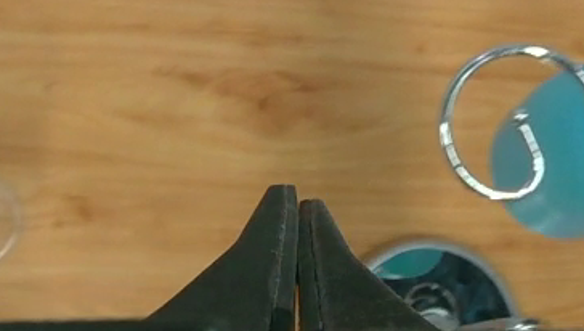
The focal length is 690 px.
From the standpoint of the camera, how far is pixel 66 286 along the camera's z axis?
19.76 inches

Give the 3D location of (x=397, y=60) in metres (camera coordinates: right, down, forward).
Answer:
(0.088, -0.088, 0.575)

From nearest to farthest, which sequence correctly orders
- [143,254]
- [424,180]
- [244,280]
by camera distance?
[244,280] < [143,254] < [424,180]

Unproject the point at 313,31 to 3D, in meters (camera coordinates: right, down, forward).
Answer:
(0.018, -0.111, 0.570)

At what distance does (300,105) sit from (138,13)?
0.492ft

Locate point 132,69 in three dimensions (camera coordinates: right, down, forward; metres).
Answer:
(-0.125, -0.075, 0.543)

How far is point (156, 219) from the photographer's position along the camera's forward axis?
520 millimetres

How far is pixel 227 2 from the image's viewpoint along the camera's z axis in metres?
0.57

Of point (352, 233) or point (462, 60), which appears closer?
point (352, 233)

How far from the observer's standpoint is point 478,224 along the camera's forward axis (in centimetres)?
55.3

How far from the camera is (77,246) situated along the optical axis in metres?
0.51

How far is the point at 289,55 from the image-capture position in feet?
1.85

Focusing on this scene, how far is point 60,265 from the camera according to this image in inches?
19.84

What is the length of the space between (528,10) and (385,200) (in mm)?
219

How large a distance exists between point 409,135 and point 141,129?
0.21 m

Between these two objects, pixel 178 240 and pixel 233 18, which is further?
pixel 233 18

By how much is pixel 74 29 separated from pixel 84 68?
0.03m

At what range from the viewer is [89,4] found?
55.0 cm

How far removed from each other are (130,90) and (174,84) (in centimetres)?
3.4

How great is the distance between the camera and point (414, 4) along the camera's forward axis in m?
0.59

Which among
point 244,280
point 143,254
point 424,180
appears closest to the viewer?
point 244,280

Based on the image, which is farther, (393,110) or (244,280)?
(393,110)

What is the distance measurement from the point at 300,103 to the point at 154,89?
11.6 cm
